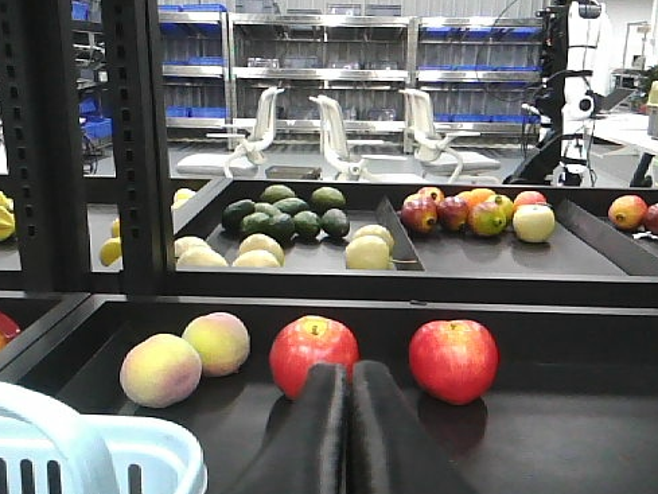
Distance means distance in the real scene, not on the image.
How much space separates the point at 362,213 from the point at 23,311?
2.912 ft

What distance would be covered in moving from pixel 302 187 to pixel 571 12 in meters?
1.211

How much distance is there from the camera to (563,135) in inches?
88.75

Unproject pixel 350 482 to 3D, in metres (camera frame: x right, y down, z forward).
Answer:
(0.004, 0.039, 0.110)

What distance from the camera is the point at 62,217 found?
34.46 inches

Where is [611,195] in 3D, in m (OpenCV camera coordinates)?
(0.661, -0.120, 1.551)

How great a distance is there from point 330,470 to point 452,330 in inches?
25.97

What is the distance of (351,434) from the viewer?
10.3 cm

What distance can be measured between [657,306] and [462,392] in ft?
1.272

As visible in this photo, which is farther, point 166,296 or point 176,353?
point 166,296

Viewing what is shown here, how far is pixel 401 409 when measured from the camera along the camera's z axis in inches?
3.88

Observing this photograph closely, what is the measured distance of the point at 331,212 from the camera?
53.78 inches

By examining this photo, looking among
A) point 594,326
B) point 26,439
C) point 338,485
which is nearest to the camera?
point 338,485

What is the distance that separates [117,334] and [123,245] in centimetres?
11.2

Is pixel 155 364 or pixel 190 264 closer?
pixel 155 364

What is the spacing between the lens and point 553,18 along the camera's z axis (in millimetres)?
2303

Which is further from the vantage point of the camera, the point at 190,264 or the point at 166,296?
the point at 190,264

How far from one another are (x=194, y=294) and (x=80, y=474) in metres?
0.713

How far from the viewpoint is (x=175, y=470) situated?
1.258ft

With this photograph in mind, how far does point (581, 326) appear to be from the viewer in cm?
81.6

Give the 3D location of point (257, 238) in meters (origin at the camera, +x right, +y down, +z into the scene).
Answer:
(-0.117, -0.013, 1.091)

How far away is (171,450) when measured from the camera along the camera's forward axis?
15.30 inches

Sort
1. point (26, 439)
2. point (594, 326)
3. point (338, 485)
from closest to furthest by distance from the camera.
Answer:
point (338, 485)
point (26, 439)
point (594, 326)
